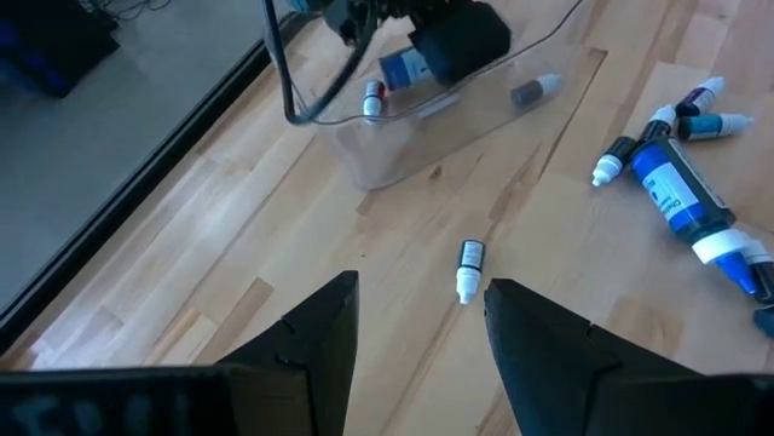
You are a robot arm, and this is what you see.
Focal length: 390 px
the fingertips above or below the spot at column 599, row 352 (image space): Above.
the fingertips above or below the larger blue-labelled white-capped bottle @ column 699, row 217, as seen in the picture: Below.
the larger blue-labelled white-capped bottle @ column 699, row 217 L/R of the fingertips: Right.
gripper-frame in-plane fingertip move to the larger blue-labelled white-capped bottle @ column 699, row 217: 200 millimeters right, 32 millimeters down.
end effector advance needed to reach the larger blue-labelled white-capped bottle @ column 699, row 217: 153 millimeters.
